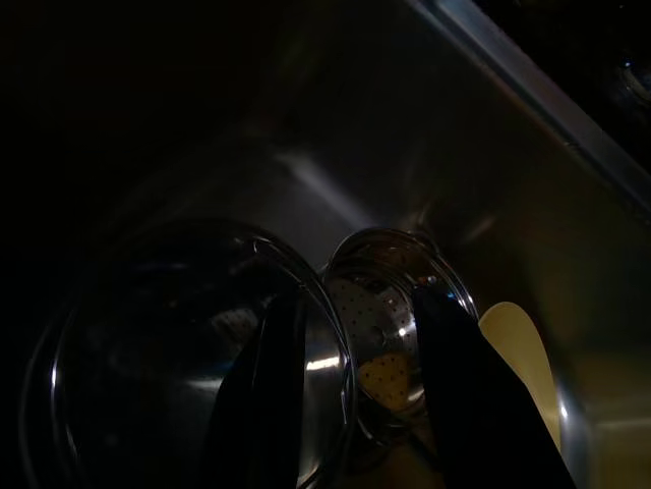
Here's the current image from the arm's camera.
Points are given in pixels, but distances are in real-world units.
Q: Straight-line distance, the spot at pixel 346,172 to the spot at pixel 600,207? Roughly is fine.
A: roughly 22 centimetres
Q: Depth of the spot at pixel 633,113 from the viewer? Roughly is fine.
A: roughly 30 centimetres
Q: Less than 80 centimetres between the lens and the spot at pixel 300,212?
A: yep
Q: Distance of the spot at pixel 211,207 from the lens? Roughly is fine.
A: roughly 34 centimetres
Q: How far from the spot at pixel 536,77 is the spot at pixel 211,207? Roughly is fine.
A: roughly 27 centimetres
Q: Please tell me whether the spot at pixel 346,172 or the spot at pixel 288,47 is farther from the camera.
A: the spot at pixel 346,172
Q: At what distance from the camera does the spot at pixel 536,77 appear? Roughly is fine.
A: roughly 30 centimetres
